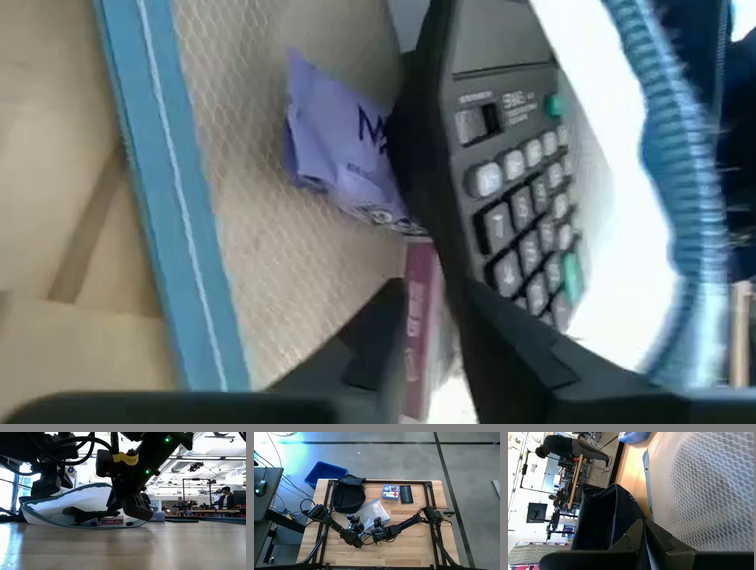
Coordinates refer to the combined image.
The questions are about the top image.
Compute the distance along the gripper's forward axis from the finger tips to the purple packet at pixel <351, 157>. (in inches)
1.2 in
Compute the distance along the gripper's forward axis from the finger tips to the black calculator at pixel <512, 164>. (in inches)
1.5 in
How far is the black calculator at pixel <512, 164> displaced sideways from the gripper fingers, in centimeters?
2.6 cm to the right
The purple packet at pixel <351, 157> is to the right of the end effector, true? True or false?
False
